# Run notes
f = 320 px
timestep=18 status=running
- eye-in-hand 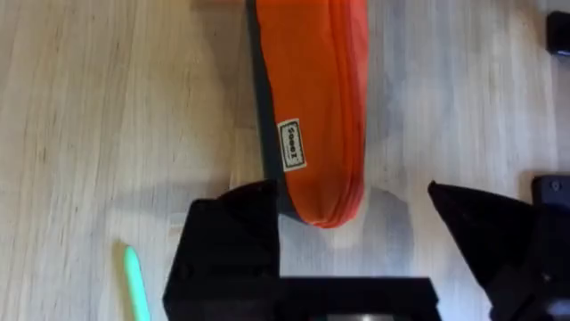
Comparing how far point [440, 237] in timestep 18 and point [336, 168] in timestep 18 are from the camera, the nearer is point [336, 168] in timestep 18.
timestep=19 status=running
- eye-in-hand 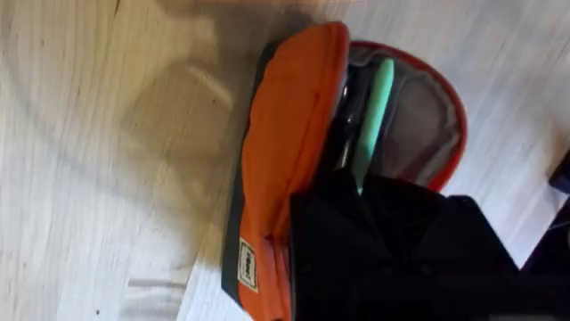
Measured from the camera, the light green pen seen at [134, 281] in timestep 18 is 9.9 inches away.
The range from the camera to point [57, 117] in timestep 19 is 8.3 inches.
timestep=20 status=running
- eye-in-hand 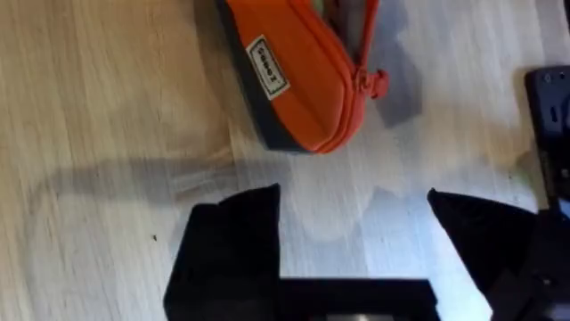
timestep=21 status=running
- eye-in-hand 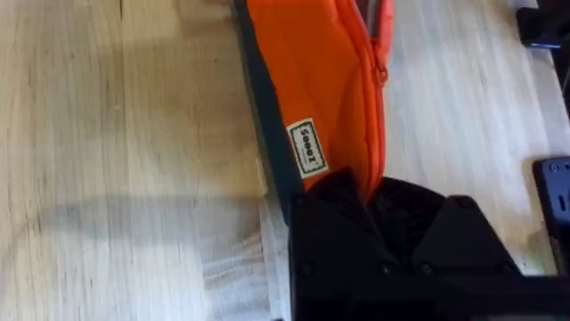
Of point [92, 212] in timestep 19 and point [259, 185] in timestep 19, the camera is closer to point [259, 185] in timestep 19.
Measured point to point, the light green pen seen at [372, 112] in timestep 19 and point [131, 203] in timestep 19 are 7.2 inches apart.
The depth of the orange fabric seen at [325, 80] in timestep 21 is 7.9 inches.
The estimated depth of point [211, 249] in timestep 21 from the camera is 9.5 inches.
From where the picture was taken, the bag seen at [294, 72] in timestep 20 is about 7.9 inches away.
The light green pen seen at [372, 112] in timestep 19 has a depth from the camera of 7.7 inches.
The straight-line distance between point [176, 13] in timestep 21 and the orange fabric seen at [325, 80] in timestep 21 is 6.2 inches.
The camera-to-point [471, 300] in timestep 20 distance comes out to 11.4 inches.
